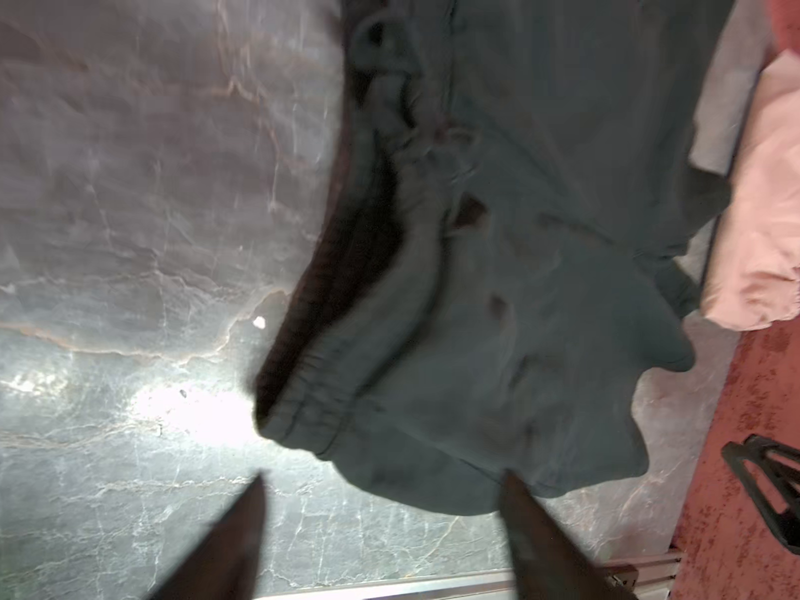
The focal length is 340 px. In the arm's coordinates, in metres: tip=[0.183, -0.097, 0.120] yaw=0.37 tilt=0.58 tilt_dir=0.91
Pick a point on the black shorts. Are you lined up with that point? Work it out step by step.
Black shorts: pixel (505, 260)
Going straight down, the gripper lands at: (287, 369)
Offset right in the picture ≈ 0.155 m
Offset up in the picture ≈ 0.048 m
Picture right, in the arm's axes = (cos(yaw), sin(yaw)) = (cos(0.37), sin(0.37)) = (0.932, 0.362)
Picture up, in the arm's axes = (-sin(yaw), cos(yaw)) = (-0.362, 0.932)
Move = offset right × picture right + offset up × picture up = 0.155 × (0.932, 0.362) + 0.048 × (-0.362, 0.932) = (0.127, 0.101) m
Target = tip + move = (0.183, -0.097) + (0.127, 0.101) = (0.310, 0.004) m
Length of the move = √(0.127² + 0.101²) = 0.162 m
Lined up (within 0.02 m)? 0.162 ≥ 0.02, so no
